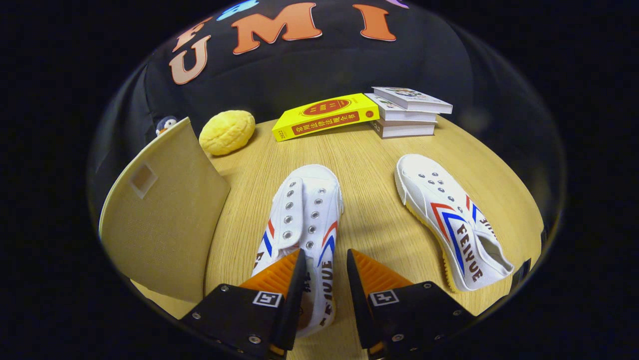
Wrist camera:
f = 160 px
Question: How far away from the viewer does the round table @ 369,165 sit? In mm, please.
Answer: 276

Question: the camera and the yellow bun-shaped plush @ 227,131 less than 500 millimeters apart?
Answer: yes

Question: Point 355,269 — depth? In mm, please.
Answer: 105

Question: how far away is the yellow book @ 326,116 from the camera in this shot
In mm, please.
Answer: 348

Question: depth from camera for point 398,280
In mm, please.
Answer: 83

